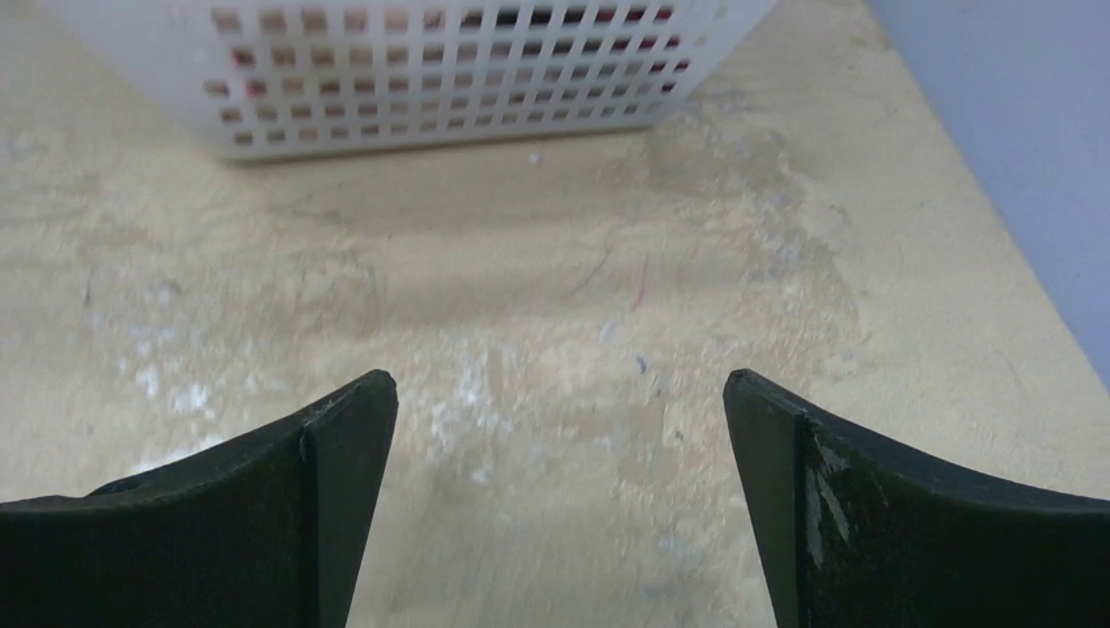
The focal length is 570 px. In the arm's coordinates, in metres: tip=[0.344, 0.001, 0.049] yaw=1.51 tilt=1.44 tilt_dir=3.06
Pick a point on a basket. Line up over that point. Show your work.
Basket: at (291, 77)
Spot straight below the gripper: (541, 435)
Offset right in the image ~ -0.083 m
Offset up in the image ~ 0.083 m
Image right, in the arm's axes = (cos(yaw), sin(yaw)) = (cos(1.51), sin(1.51)) = (0.061, 0.998)
Image up, in the arm's axes = (-sin(yaw), cos(yaw)) = (-0.998, 0.061)
Move = offset right * image right + offset up * image up = -0.083 * (0.061, 0.998) + 0.083 * (-0.998, 0.061) = (-0.088, -0.078) m
Goal = tip + move = (0.344, 0.001) + (-0.088, -0.078) = (0.256, -0.077) m
Distance to move = sqrt((-0.088)**2 + (-0.078)**2) = 0.118 m
Lined up before moving (within 0.02 m)? 0.118 >= 0.02, so no
